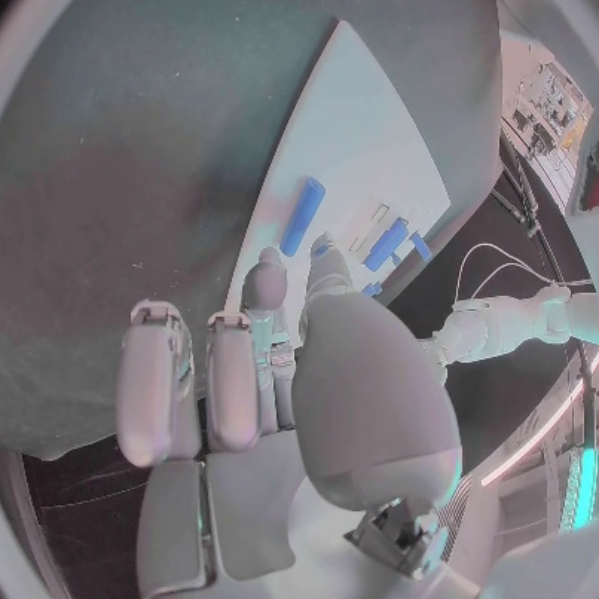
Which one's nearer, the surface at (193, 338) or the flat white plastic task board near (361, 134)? The flat white plastic task board near (361, 134).
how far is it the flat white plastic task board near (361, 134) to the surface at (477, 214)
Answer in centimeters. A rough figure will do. 78 centimeters.
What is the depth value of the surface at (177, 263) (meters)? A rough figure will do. 0.12 meters.
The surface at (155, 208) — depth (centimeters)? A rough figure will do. 9 centimeters.
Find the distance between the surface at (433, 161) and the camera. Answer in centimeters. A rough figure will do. 19 centimeters.
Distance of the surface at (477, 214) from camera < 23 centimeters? No.
